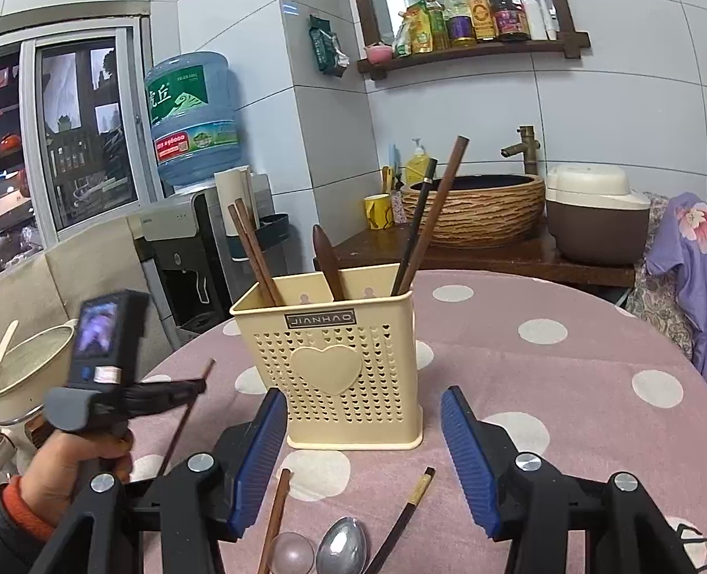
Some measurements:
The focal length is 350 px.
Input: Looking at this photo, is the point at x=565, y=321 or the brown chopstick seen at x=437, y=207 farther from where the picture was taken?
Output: point at x=565, y=321
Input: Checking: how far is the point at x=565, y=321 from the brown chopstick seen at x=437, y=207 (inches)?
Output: 13.4
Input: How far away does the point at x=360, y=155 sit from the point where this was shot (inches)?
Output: 44.4
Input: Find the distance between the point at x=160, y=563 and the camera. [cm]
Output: 19.2
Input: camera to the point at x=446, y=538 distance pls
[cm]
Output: 19.9
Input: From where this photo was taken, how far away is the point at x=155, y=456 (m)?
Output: 0.321
